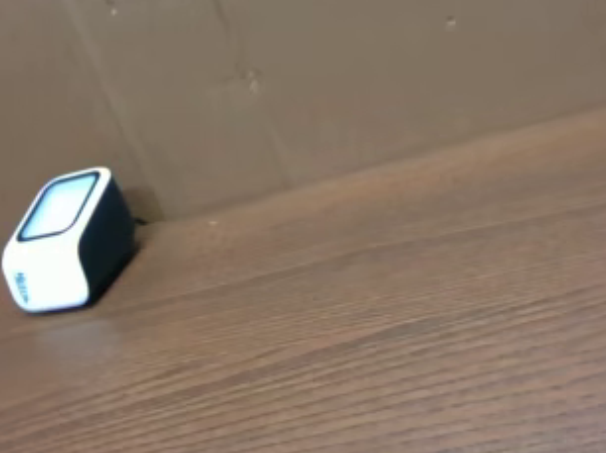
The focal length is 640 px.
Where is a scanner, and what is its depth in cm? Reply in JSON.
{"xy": [66, 238], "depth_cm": 56.7}
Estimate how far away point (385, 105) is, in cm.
61.3
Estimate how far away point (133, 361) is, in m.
0.475
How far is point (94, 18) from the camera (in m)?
0.615
